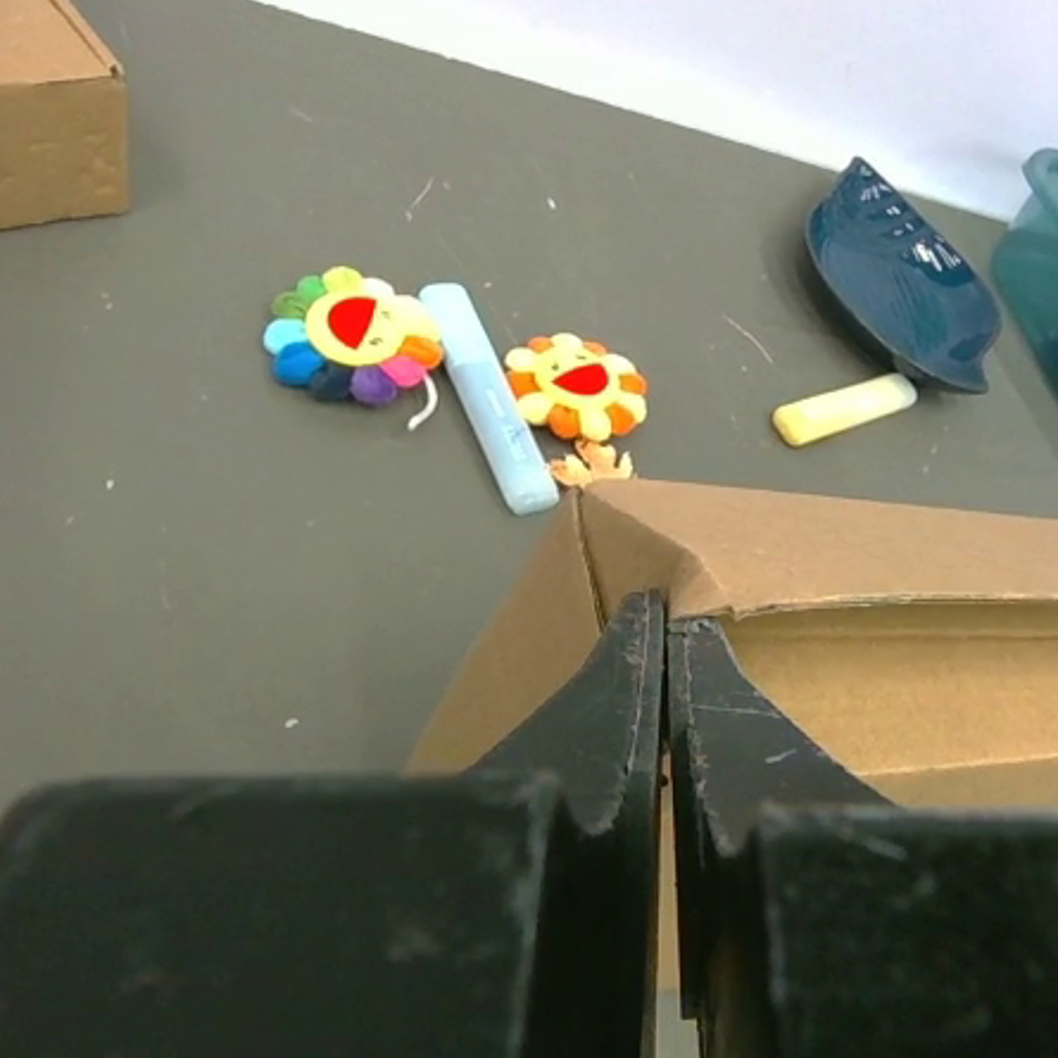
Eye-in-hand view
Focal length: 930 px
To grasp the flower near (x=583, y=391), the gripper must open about 2.5in.
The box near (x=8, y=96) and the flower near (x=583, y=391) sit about 9.3in from each other.
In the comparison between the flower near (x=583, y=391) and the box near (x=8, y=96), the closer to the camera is the box.
